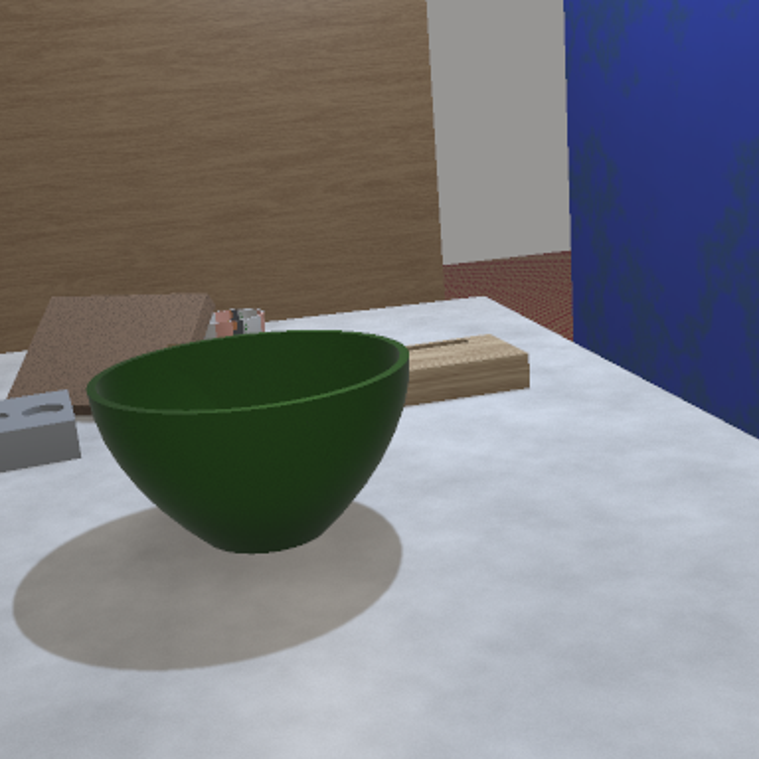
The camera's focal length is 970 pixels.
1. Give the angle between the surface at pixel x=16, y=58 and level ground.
Roughly 90 deg.
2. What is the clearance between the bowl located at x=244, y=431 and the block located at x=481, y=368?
Roughly 15 cm.
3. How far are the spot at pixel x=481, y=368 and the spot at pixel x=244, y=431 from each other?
Roughly 34 cm.
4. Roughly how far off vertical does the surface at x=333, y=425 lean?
Roughly 12 deg.
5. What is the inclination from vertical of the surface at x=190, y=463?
Roughly 17 deg.
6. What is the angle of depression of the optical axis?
Roughly 15 deg.
